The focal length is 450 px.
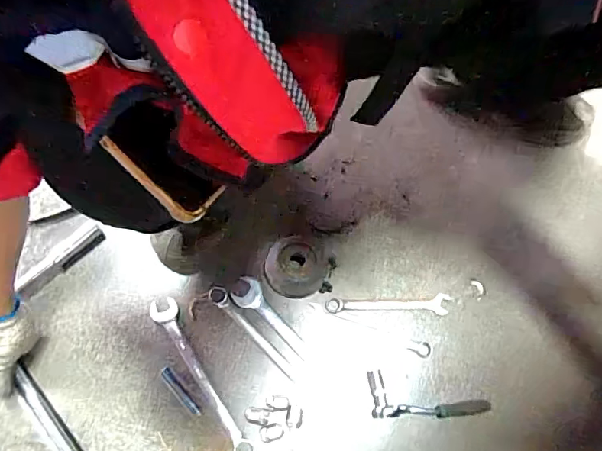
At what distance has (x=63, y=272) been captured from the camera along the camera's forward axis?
630 mm

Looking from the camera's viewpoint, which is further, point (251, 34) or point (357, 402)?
point (357, 402)

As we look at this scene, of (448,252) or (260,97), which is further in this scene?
(448,252)

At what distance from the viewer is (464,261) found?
66.0cm

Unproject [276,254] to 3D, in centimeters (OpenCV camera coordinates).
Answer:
(-3.3, 4.4, 63.0)

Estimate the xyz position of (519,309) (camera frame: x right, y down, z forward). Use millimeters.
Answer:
(318, 125, 640)

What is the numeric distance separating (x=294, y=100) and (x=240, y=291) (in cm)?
44.1

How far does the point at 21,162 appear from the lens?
0.30 m

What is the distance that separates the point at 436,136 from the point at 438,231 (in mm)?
153

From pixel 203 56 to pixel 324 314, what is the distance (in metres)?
0.48

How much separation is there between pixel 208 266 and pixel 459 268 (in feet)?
1.20

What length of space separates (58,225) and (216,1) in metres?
0.58

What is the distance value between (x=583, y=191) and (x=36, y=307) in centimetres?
82.1

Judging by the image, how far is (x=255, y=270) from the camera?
64.4 cm

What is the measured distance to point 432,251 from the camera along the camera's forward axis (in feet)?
2.19

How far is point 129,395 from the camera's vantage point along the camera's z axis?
22.41 inches

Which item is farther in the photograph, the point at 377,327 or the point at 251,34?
the point at 377,327

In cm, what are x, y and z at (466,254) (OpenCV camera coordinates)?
(24.7, 4.7, 66.6)

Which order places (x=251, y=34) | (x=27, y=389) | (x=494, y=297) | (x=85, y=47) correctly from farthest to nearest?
1. (x=494, y=297)
2. (x=27, y=389)
3. (x=85, y=47)
4. (x=251, y=34)

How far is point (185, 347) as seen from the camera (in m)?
0.59

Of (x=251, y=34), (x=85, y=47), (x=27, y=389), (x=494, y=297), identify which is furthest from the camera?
(x=494, y=297)

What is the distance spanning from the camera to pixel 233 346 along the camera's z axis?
23.73 inches

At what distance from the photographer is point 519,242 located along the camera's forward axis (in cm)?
68.1
